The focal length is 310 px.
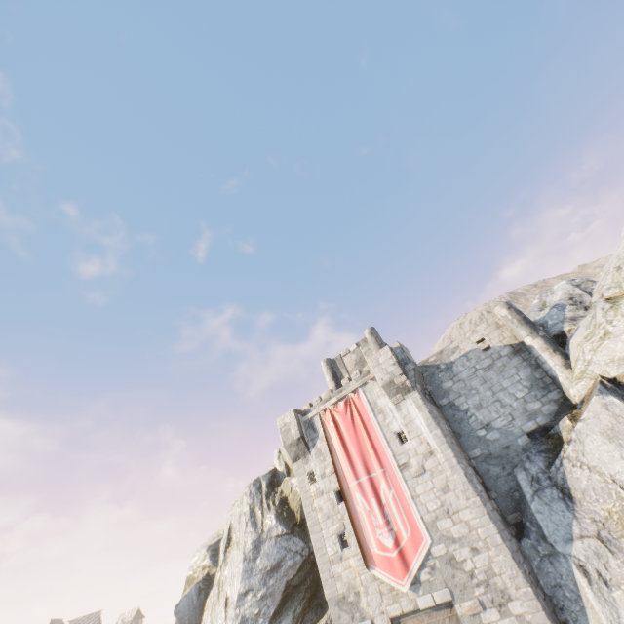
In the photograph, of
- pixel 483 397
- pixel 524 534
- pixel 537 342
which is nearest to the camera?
pixel 524 534

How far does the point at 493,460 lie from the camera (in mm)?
15859

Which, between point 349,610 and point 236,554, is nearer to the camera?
point 349,610

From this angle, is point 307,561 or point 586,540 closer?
point 586,540

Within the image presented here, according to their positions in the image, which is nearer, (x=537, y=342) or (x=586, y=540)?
(x=586, y=540)

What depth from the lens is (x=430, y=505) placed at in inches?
559

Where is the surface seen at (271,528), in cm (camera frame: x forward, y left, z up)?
(1939, 251, -1348)

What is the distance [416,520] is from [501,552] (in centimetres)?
333

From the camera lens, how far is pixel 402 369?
1708 cm

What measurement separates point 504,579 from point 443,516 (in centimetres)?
270

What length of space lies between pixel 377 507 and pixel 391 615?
400cm

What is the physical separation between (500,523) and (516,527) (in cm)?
170

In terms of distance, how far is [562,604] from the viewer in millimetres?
11688

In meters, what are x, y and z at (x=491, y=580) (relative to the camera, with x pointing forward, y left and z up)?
(12.04, -6.94, -10.36)

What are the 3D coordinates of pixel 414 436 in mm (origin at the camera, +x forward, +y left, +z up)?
(15719, -5182, -6263)

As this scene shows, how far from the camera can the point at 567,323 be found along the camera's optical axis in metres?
16.2

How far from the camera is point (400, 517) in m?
14.6

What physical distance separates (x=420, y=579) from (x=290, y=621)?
8.50 metres

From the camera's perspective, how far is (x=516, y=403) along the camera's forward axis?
53.2ft

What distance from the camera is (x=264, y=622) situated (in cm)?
1677

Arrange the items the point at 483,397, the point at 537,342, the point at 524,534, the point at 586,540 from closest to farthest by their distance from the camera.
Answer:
the point at 586,540
the point at 524,534
the point at 537,342
the point at 483,397

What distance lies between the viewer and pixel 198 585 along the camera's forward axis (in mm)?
23516

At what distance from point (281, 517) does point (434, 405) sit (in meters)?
12.1
